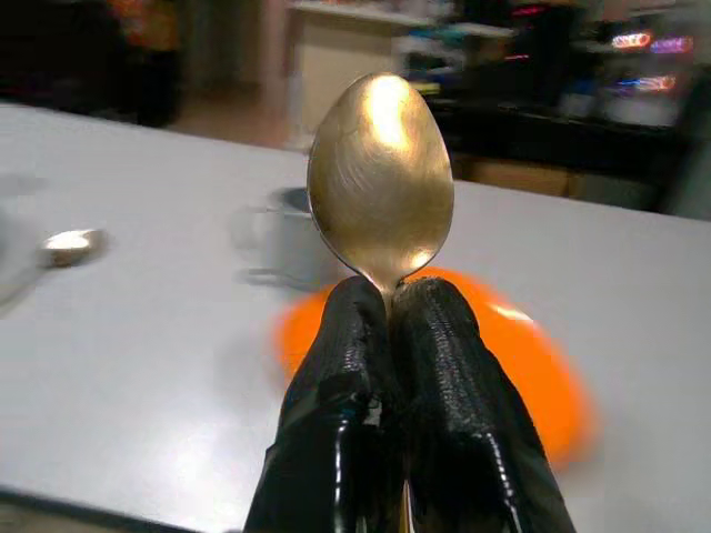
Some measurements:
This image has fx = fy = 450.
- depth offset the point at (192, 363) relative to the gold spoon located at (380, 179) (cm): 22
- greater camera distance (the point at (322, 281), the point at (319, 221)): point at (322, 281)
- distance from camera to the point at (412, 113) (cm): 12
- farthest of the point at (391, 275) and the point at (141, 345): point at (141, 345)
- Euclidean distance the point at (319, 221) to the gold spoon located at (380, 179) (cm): 2
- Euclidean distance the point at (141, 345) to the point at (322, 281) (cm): 17
